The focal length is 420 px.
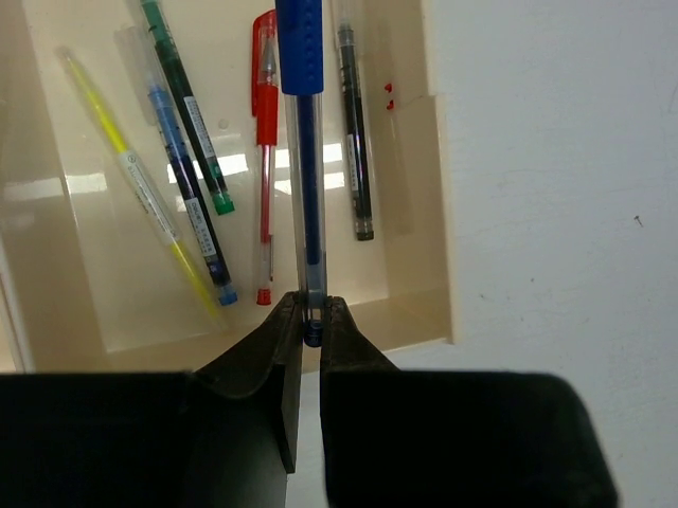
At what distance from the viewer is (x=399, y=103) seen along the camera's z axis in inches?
7.46

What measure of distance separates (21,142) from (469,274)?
0.780ft

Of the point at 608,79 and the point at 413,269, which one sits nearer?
the point at 413,269

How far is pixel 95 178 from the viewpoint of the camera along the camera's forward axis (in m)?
0.203

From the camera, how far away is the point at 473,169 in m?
0.249

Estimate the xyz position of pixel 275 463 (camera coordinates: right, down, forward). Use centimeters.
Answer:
(-1.1, 4.2, 8.5)

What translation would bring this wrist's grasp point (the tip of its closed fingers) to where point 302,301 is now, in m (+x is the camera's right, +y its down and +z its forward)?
(-0.004, -0.003, -0.013)

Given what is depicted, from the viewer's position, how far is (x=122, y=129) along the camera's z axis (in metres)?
0.203

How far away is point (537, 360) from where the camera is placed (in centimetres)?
27.9

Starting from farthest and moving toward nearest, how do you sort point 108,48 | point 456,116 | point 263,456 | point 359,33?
1. point 456,116
2. point 359,33
3. point 108,48
4. point 263,456

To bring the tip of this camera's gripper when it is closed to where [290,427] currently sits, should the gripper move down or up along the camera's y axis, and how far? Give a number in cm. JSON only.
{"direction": "down", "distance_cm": 2.8}

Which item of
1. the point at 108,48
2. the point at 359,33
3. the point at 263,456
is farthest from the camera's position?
the point at 359,33

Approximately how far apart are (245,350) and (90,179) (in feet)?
0.525

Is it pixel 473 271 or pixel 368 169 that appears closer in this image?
pixel 368 169

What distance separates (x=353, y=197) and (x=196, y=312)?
0.349 ft

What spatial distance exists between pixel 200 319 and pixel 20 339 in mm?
89

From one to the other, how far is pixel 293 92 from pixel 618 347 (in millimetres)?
306

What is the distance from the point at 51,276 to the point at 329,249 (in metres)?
0.133

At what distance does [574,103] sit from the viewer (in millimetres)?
258

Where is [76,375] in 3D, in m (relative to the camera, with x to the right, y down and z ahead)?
(-0.021, 0.010, 0.035)

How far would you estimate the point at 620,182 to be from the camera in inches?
10.76

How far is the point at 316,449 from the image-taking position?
0.827 feet

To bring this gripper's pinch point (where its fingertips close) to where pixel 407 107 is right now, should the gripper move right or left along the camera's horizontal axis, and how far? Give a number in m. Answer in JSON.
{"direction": "right", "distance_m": 0.039}

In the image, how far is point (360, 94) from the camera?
22.3 centimetres

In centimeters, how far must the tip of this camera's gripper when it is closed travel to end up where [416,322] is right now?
7.4

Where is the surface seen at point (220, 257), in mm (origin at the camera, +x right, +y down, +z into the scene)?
(-58, 0, 219)

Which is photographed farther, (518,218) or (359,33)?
(518,218)
